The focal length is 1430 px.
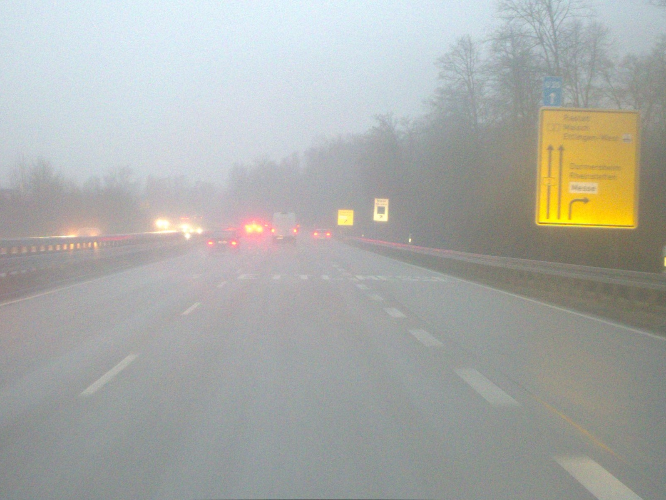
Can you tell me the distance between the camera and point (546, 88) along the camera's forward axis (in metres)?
42.4

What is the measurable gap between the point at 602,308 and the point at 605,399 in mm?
2656

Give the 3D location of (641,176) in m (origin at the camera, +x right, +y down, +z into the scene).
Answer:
(9.12, -2.15, 42.35)

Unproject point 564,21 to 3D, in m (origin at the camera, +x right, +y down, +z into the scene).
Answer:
(6.83, -6.68, 42.19)

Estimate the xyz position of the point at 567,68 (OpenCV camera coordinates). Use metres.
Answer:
(6.95, -5.34, 42.36)

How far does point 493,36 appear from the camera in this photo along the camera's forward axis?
42.5 metres

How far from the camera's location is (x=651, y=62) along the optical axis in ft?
138

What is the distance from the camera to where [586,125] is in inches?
1670

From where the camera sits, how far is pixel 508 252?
42.7 metres

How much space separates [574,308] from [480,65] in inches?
304

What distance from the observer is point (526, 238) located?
4263 centimetres

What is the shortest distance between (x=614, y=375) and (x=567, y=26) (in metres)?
10.3

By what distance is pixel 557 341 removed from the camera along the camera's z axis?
4255cm

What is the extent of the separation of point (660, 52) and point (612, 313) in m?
7.74

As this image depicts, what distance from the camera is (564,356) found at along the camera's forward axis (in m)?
42.5

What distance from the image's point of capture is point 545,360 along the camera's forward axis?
42.5m

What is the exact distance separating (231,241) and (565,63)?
34618mm

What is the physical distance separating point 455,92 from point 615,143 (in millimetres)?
4970
